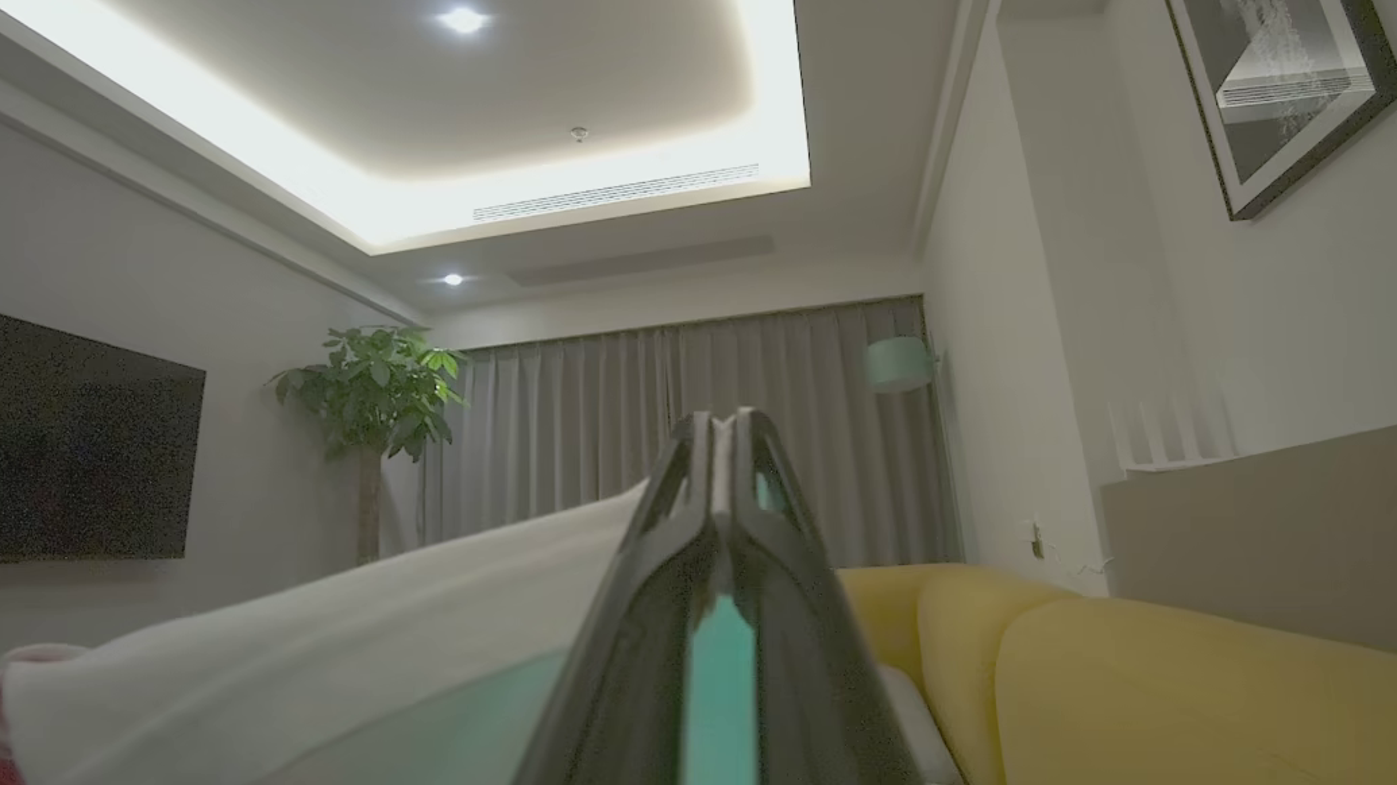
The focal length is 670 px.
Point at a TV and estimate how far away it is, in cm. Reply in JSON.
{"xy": [12, 436], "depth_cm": 186.0}
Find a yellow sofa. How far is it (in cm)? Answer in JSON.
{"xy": [1203, 691], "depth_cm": 60.1}
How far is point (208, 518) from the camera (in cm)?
252.9
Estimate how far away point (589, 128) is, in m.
2.63
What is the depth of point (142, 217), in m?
2.44
